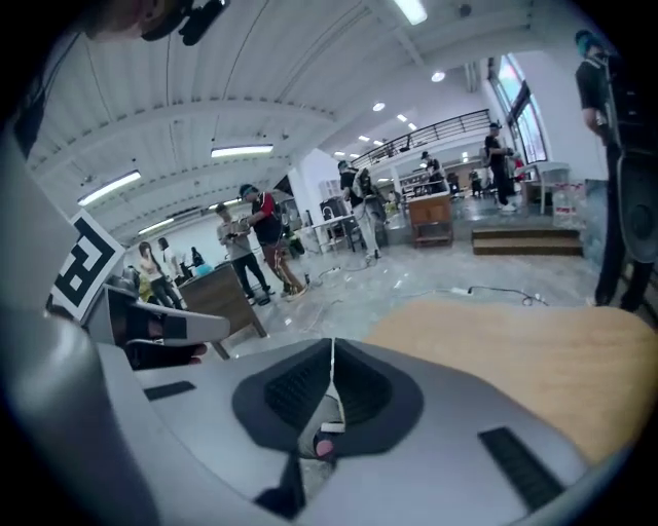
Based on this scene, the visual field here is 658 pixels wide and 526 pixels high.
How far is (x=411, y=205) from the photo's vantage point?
2047 mm

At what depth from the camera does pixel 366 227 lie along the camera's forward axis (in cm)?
233.5

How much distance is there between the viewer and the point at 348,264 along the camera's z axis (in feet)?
8.392

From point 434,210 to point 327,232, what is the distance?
2663mm

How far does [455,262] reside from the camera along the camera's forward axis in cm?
149.3

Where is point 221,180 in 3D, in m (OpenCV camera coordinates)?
(-3.088, -2.336, 3.442)

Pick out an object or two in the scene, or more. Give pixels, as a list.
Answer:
- pink trash (324, 447)

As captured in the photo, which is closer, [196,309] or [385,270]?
[196,309]

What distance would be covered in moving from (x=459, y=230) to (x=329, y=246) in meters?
2.958

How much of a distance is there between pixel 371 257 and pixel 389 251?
35.2 cm

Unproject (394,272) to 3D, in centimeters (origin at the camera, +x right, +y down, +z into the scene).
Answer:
(71.2, 9.2, 176.5)

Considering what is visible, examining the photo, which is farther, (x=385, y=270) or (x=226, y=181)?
(x=226, y=181)

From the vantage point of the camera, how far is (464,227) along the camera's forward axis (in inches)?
75.16

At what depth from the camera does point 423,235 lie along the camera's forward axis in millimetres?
2357

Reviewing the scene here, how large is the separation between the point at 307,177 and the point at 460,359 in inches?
178.95

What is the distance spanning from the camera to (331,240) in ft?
12.371

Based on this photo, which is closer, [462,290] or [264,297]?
[462,290]

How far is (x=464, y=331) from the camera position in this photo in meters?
0.322
